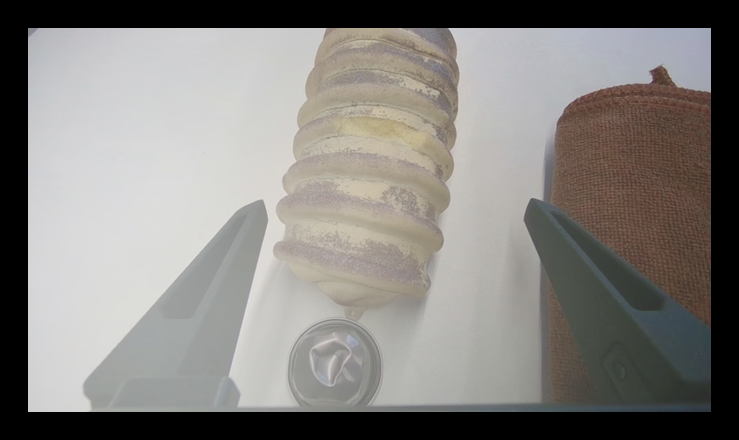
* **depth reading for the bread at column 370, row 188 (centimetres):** 12.1
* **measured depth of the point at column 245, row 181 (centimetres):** 17.5
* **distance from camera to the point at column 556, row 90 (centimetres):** 19.6
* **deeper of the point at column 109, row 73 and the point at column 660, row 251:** point at column 109, row 73
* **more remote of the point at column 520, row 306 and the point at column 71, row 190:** point at column 71, row 190
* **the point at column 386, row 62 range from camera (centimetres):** 14.1
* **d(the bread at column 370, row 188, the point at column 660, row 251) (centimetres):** 10.2
